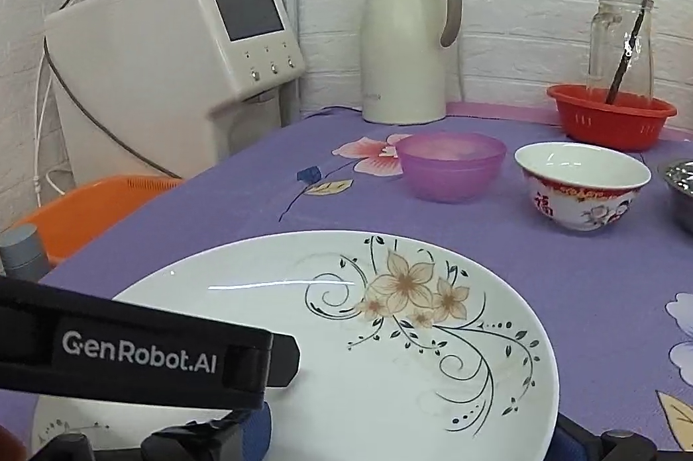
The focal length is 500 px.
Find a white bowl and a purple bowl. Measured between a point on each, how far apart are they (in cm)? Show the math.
White bowl: at (584, 188), depth ≈ 33.0 cm
Purple bowl: at (444, 167), depth ≈ 39.8 cm
Gap in the image plane ≈ 9.8 cm
Depth gap = 39.8 − 33.0 = 6.8 cm
Total distance = √(gap in the image plane² + depth gap²) = √(9.8² + 6.8²) = 11.9 cm
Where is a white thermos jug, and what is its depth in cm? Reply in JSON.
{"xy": [407, 24], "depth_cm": 62.0}
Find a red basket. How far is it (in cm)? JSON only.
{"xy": [628, 125], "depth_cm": 54.9}
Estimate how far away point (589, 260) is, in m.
0.34
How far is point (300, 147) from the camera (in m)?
0.59
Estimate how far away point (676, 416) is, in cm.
20.7
